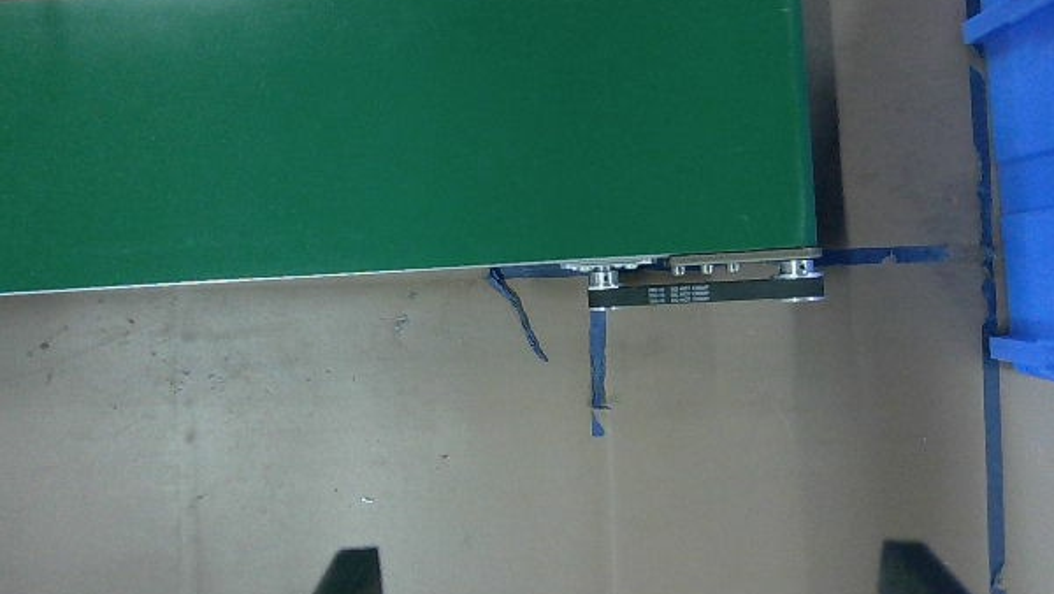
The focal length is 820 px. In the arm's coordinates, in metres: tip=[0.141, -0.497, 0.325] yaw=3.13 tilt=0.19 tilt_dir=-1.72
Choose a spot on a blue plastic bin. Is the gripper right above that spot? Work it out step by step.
Blue plastic bin: pixel (1047, 27)
Going straight down, the gripper lands at: (576, 407)
Offset right in the image ~ 0.248 m
Offset up in the image ~ 0.197 m
Image right, in the arm's axes = (cos(yaw), sin(yaw)) = (cos(3.13), sin(3.13)) = (-1.000, 0.012)
Image up, in the arm's axes = (-sin(yaw), cos(yaw)) = (-0.012, -1.000)
Move = offset right * image right + offset up * image up = 0.248 * (-1.000, 0.012) + 0.197 * (-0.012, -1.000) = (-0.250, -0.194) m
Goal = tip + move = (0.141, -0.497) + (-0.250, -0.194) = (-0.109, -0.691) m
Length of the move = sqrt((-0.250)**2 + (-0.194)**2) = 0.316 m
Lined up (within 0.02 m)? 0.316 >= 0.02, so no
